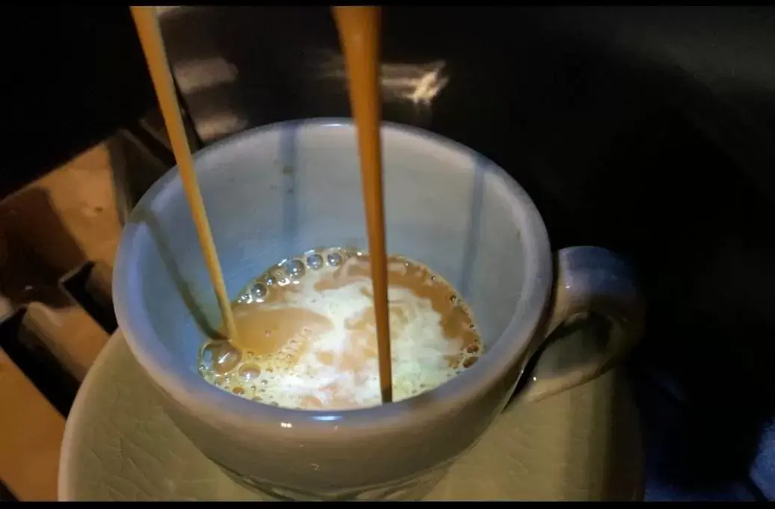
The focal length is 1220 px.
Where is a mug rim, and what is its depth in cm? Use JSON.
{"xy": [354, 418], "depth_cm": 20.2}
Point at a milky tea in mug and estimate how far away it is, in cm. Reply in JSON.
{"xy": [341, 334], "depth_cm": 25.8}
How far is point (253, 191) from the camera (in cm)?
25.2
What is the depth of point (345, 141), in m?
0.250
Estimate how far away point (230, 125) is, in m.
0.298
